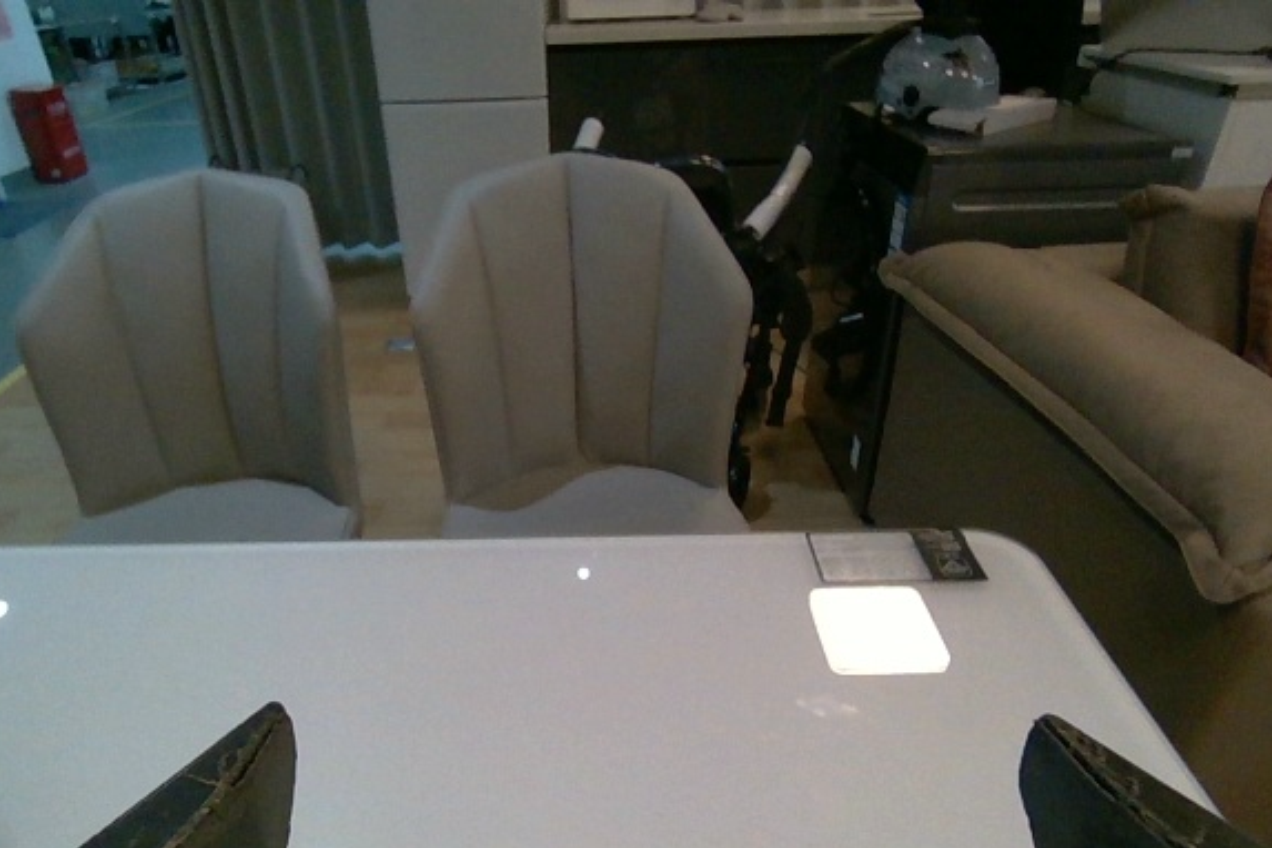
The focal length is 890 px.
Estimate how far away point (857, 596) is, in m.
0.724
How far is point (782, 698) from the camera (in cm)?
62.5
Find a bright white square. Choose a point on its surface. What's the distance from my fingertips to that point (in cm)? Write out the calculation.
Where the fingertips would meet: at (653, 742), depth ~ 10.0 cm
Bright white square: at (877, 631), depth ~ 68.5 cm
Forward = object depth - fingertip depth = 68.5 - 10.0 = 58.5 cm
Right of the fingertips ~ 22.0 cm
Down from the fingertips ~ 4.6 cm
Total distance = sqrt(forward**2 + right**2 + down**2) = sqrt(58.5**2 + 22.0**2 + 4.6**2) = 62.7 cm
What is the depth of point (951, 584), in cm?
73.5
